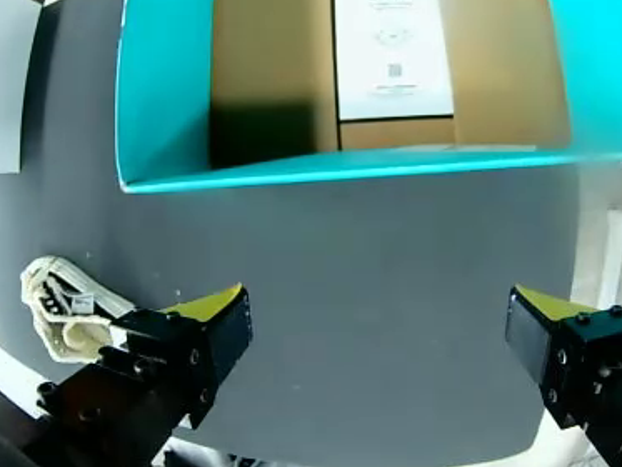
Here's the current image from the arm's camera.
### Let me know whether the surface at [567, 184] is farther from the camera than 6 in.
yes

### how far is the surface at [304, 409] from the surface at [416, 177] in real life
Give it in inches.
12.3 in

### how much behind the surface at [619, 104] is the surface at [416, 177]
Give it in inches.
5.4 in

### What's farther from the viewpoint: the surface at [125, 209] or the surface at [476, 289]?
the surface at [125, 209]

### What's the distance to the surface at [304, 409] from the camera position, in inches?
16.1 in

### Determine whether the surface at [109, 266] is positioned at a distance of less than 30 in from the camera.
yes

